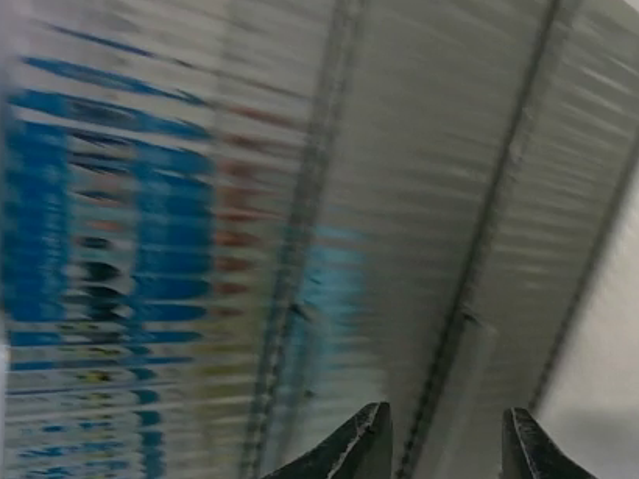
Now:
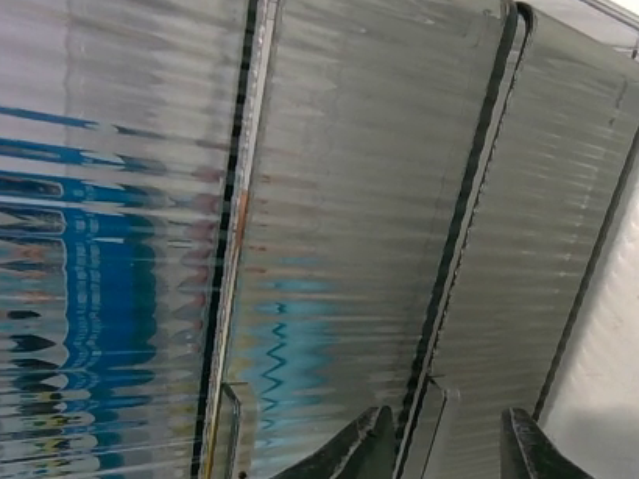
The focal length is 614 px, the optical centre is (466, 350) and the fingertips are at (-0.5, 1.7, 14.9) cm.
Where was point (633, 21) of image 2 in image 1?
out of view
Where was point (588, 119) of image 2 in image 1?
[616, 81]
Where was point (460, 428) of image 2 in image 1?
[490, 369]
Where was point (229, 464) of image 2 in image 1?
[295, 384]
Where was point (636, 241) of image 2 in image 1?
out of view
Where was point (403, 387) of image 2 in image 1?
[442, 319]
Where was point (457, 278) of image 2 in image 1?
[495, 228]
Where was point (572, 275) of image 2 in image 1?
[589, 230]
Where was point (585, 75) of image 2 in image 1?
[618, 38]
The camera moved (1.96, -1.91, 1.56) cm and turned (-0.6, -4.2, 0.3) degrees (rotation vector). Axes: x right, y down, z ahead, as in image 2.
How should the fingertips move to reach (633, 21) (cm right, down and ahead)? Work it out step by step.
Same point in image 1: out of view, so can't triangulate
Estimated depth ~ 14.3 cm
Right of the camera = (x - centre x) * depth / focal length = (633 - 466) * 14.3 / 614 = 3.9 cm
Down from the camera = (y - centre y) * depth / focal length = (21 - 350) * 14.3 / 614 = -7.7 cm
Offset = (right, down, depth) - fingertips = (3.9, -7.7, 14.3) - (-0.5, 1.7, 14.9) = (4.4, -9.4, -0.6) cm
Between the fingers? no
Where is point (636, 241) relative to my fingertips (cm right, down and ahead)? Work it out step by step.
Same point in image 1: out of view, so can't triangulate
Estimated depth ~ 17.0 cm
Right of the camera = (x - centre x) * depth / focal length = (636 - 466) * 17.0 / 614 = 4.7 cm
Down from the camera = (y - centre y) * depth / focal length = (241 - 350) * 17.0 / 614 = -3.0 cm
Offset = (right, down, depth) - fingertips = (4.7, -3.0, 17.0) - (-0.5, 1.7, 14.9) = (5.2, -4.7, 2.1) cm
Between the fingers? no
